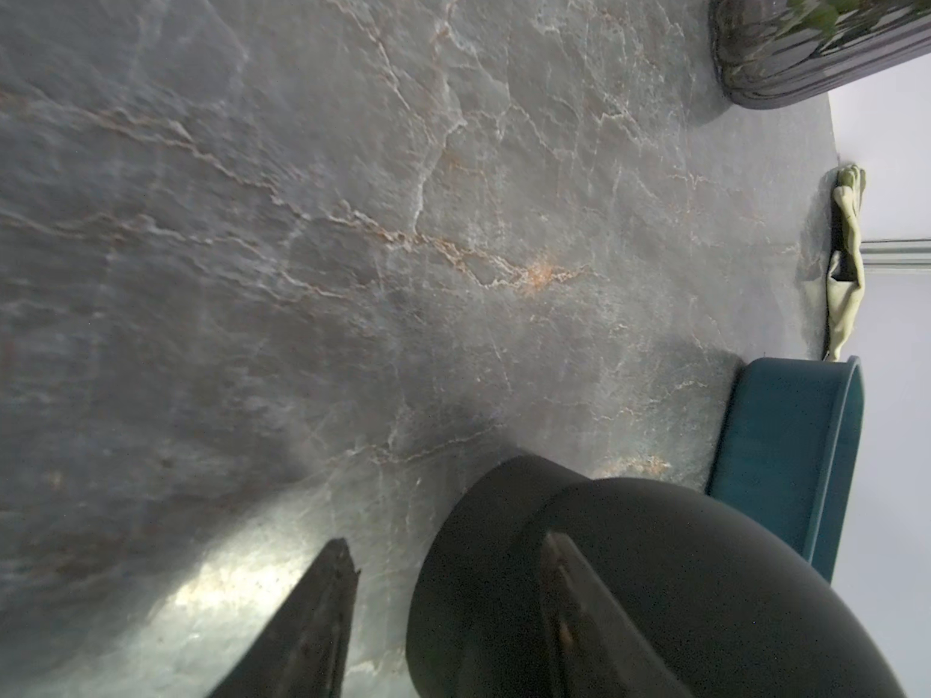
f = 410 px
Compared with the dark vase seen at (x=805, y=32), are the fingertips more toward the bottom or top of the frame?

bottom

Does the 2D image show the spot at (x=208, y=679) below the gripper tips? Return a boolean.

true

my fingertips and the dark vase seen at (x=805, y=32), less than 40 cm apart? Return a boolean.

true

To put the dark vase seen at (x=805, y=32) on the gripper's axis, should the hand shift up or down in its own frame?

up

